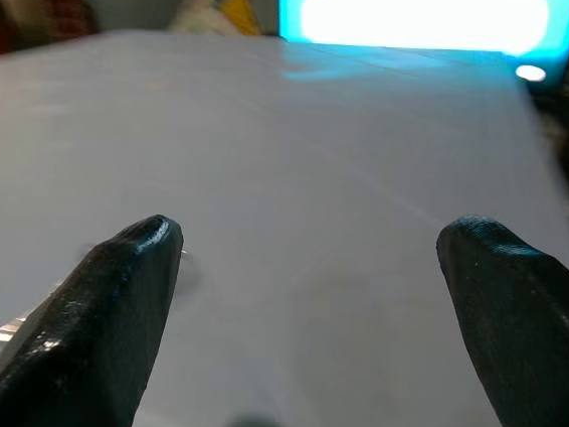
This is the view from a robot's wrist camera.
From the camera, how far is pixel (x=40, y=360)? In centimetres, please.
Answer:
Approximately 5.5 cm
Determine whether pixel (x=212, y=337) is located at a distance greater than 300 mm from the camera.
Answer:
No
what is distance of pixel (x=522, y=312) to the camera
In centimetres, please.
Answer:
Approximately 7.2 cm
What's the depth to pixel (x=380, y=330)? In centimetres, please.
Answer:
Approximately 12.3 cm
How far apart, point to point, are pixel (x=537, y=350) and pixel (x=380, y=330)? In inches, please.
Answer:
Approximately 2.3 in
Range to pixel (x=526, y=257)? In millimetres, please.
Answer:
Approximately 76 mm
